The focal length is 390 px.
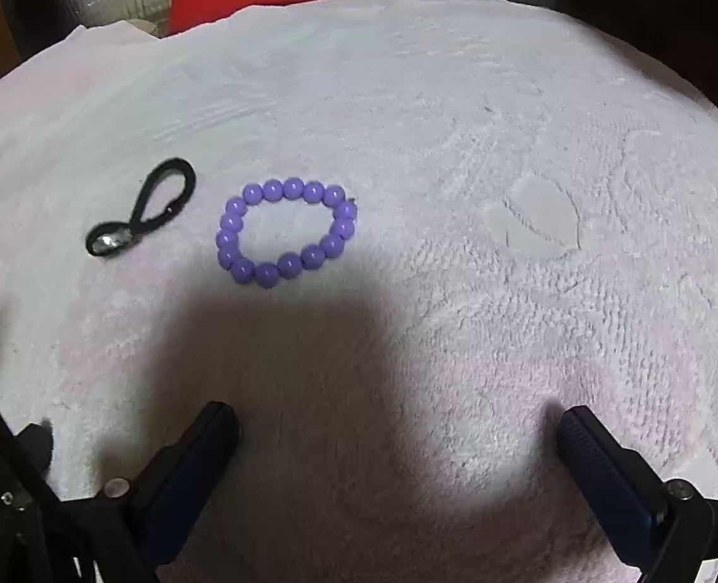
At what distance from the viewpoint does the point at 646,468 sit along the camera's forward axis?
0.063m

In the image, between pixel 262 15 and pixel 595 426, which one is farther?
pixel 262 15

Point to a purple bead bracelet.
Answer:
(288,230)

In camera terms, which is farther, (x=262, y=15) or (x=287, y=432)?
(x=262, y=15)

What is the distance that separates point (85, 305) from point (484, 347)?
0.173m

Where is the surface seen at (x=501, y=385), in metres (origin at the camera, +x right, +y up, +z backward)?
(0.045, -0.030, -0.116)

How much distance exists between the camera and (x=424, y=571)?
0.086 meters

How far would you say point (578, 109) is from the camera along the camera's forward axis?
0.668 ft

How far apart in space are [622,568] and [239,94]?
0.323 meters

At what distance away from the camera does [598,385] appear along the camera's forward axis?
110 mm

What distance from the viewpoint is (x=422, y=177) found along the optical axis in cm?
17.3

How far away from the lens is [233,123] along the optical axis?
8.47 inches

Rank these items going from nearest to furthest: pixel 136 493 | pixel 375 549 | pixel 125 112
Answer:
1. pixel 136 493
2. pixel 375 549
3. pixel 125 112

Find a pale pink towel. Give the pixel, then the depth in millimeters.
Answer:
[515, 114], 199 millimeters

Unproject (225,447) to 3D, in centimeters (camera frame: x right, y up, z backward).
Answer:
(-4.1, -4.6, -10.4)

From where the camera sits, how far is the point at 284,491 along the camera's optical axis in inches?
4.08

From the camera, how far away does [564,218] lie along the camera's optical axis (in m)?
0.153

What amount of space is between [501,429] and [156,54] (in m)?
0.528

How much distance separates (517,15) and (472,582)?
48.3cm
